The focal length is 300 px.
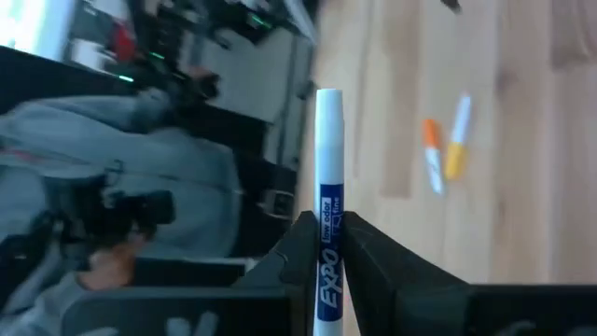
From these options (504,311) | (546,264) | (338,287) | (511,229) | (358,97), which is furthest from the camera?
(358,97)

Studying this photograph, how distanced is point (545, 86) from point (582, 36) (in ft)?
0.141

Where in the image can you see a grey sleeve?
[54, 303]

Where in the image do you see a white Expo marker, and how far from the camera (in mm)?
[328, 224], 96 mm

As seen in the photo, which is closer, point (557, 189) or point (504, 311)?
point (504, 311)

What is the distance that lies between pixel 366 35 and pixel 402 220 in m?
0.288

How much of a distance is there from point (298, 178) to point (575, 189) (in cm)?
37.2

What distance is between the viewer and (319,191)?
0.098 meters

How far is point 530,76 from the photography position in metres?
0.270

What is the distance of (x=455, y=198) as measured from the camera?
0.304m

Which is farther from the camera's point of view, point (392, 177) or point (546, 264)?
point (392, 177)

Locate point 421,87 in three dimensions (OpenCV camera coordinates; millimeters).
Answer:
(146, -98, 363)

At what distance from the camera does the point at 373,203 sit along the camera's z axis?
1.276 ft

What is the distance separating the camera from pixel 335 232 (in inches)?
3.77

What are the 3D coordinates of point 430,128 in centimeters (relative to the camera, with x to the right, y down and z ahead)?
(14.6, -4.5, 33.7)

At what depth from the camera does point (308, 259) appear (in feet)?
0.229

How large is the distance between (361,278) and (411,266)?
0.019 meters

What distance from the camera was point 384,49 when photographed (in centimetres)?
42.4

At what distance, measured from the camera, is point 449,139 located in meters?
0.321
